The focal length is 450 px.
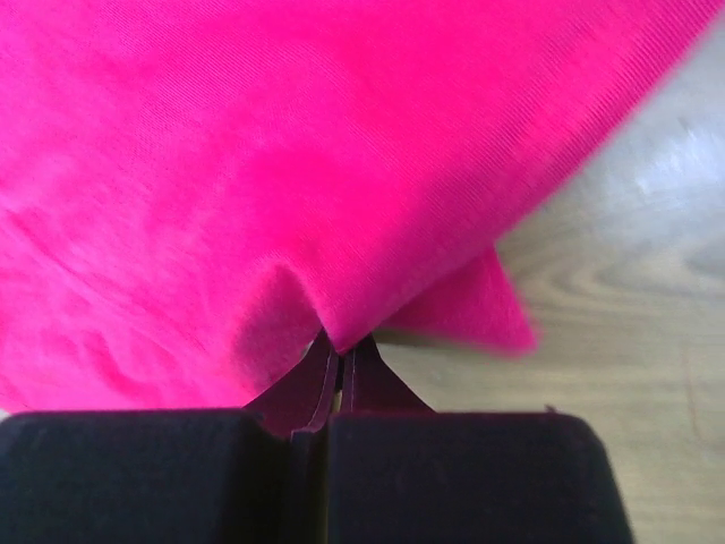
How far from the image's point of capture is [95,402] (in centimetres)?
21.1

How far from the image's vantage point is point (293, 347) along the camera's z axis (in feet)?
0.506

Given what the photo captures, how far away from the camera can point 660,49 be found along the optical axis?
0.290 feet

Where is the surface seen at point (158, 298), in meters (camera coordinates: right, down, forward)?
(-0.077, 0.009, 0.163)

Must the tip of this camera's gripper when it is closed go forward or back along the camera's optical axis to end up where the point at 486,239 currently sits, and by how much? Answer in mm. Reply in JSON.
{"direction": "back", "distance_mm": 31}

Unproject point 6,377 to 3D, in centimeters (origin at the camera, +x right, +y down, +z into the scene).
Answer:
(-18.5, 5.3, 22.6)

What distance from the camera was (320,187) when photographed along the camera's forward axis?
0.404ft

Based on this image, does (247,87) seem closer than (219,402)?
Yes

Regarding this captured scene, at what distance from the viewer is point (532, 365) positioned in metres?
0.136

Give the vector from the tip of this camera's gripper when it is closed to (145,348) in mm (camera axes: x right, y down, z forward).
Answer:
(-85, 11, 34)

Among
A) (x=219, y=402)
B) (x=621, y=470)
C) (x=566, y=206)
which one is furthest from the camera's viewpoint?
(x=219, y=402)

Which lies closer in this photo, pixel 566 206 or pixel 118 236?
pixel 566 206

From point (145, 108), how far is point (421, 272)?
95mm

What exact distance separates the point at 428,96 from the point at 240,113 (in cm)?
5.3

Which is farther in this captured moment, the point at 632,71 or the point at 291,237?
the point at 291,237

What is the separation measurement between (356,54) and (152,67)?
62 mm

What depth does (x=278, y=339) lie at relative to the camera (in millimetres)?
154

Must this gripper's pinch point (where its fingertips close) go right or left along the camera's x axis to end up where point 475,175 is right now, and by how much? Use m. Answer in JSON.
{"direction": "right", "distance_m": 0.033}

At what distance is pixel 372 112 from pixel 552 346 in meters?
0.084

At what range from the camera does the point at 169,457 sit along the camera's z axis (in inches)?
1.26

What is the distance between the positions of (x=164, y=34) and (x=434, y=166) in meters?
0.082

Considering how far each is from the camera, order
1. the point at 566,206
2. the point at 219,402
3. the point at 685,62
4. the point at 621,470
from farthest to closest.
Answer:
the point at 219,402
the point at 621,470
the point at 566,206
the point at 685,62

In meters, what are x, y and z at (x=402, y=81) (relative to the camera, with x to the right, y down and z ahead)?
(0.009, -0.046, 0.106)

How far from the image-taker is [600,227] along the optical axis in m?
0.111

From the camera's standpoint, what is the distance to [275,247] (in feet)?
0.433

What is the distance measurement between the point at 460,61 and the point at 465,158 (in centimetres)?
2.2

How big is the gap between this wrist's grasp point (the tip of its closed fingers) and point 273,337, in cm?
2.6
